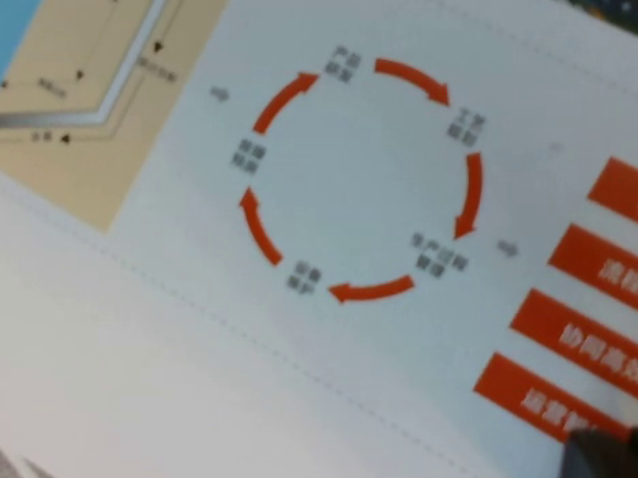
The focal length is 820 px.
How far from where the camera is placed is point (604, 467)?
103 mm

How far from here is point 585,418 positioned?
125mm

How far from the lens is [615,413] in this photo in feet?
0.407

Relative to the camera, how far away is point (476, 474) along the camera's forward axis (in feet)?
0.418

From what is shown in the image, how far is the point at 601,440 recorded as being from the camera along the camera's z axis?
11.4cm
